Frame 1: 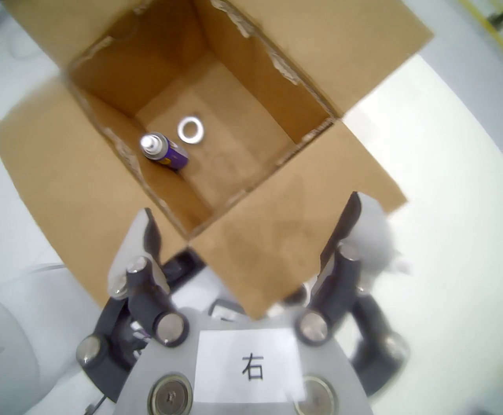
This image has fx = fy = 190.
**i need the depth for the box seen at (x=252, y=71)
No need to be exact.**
~12 inches

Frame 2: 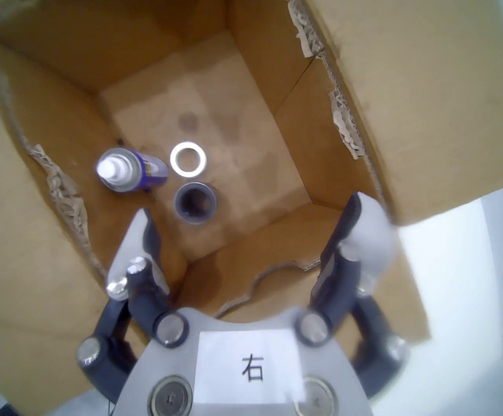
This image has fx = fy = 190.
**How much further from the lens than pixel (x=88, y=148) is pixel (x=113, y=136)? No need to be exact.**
~3 inches

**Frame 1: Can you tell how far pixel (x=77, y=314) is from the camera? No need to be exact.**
~13 inches

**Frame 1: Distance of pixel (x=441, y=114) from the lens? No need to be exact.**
~13 inches

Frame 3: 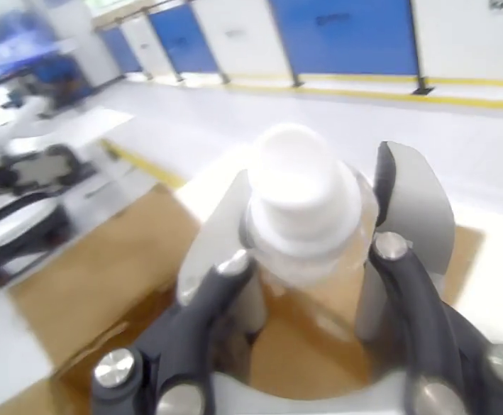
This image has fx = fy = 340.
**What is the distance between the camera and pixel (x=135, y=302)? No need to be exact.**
~18 inches

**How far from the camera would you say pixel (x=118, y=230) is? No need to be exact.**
~19 inches

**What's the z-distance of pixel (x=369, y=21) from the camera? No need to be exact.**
~96 inches

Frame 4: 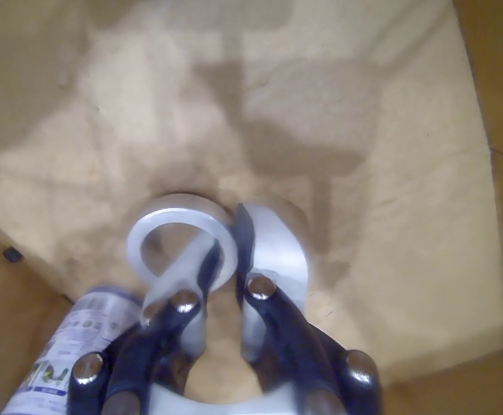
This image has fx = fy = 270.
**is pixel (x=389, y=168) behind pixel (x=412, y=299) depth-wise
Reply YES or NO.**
NO

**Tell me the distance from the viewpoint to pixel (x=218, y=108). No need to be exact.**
~5 inches

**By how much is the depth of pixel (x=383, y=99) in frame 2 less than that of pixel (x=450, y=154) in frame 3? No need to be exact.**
64 inches

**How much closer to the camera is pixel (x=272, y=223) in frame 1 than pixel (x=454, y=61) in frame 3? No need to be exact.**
75 inches

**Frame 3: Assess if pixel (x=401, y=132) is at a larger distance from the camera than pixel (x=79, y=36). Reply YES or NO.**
NO

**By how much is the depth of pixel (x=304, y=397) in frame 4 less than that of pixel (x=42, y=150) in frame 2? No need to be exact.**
3 inches

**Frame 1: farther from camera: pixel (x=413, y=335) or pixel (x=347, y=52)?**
pixel (x=413, y=335)

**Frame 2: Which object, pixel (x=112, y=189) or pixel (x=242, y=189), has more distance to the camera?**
pixel (x=242, y=189)

